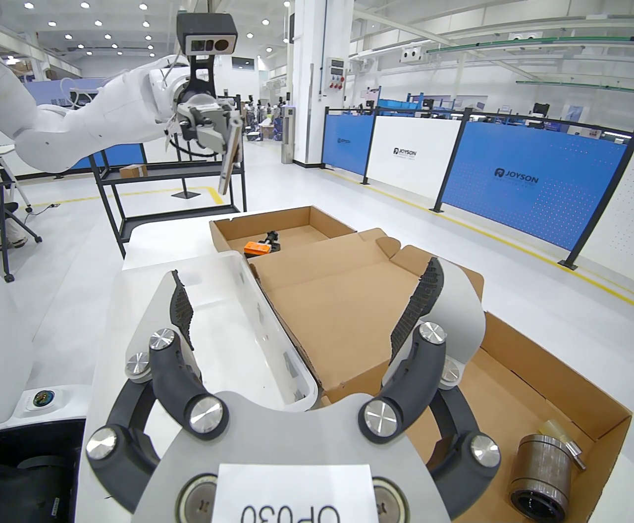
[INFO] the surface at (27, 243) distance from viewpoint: 2.05 m
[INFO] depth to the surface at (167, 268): 0.39 m
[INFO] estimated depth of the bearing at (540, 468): 0.21 m
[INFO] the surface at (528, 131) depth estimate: 2.08 m
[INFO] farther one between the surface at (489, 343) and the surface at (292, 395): the surface at (489, 343)
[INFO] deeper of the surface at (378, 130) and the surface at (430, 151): the surface at (378, 130)
